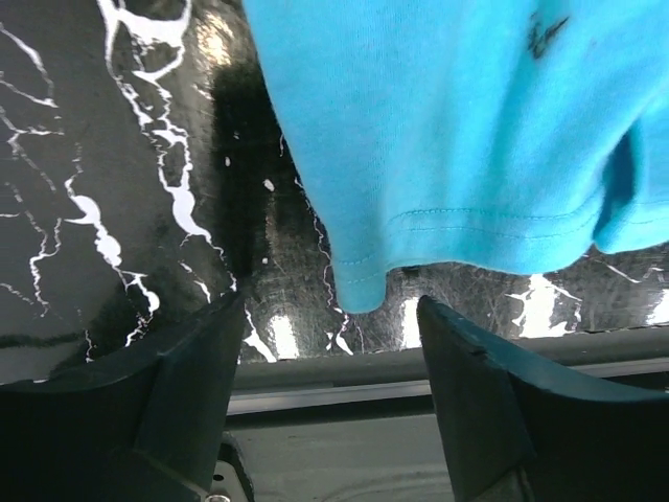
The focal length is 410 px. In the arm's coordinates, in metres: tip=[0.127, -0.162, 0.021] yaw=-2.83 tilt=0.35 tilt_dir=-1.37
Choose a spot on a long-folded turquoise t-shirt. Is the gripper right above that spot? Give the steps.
Long-folded turquoise t-shirt: pixel (484, 133)
Where the gripper would land: (330, 289)
Error right in the picture ≈ 0.045 m
Error up in the picture ≈ 0.063 m
Picture right, in the arm's axes = (cos(yaw), sin(yaw)) = (cos(-2.83), sin(-2.83)) = (-0.952, -0.307)
Picture up, in the arm's axes = (-sin(yaw), cos(yaw)) = (0.307, -0.952)
Move = error right * picture right + error up * picture up = 0.045 * (-0.952, -0.307) + 0.063 * (0.307, -0.952) = (-0.023, -0.074) m
Goal = tip + move = (0.127, -0.162) + (-0.023, -0.074) = (0.104, -0.236) m
Length of the move = sqrt((-0.023)^2 + (-0.074)^2) = 0.077 m
Lined up (within 0.02 m)? 0.077 >= 0.02, so no
